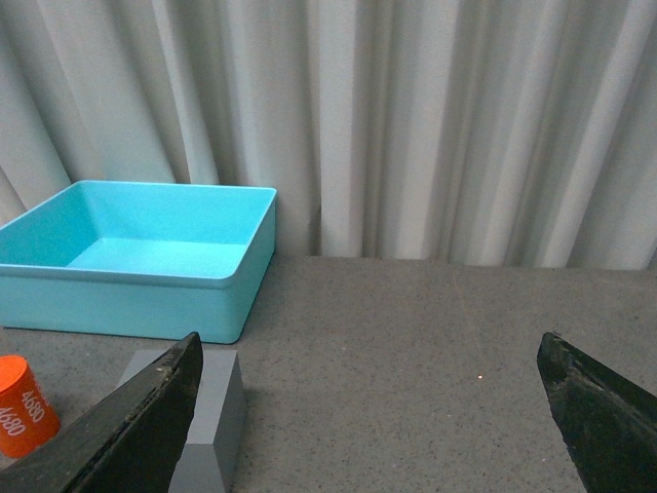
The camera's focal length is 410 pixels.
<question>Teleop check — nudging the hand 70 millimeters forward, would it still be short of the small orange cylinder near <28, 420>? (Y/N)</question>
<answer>Y.</answer>
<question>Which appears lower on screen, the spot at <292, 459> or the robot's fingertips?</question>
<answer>The spot at <292, 459>.</answer>
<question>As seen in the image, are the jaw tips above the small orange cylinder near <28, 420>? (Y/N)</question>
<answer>Y.</answer>
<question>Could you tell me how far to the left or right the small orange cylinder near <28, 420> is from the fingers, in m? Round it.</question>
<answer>Left: 0.27 meters.</answer>
